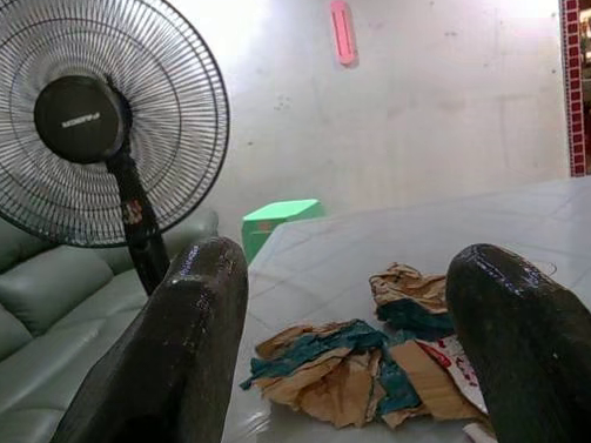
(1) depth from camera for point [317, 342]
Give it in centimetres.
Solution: 39.7
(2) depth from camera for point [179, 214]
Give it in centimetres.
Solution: 85.8
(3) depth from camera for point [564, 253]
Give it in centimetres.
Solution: 53.1
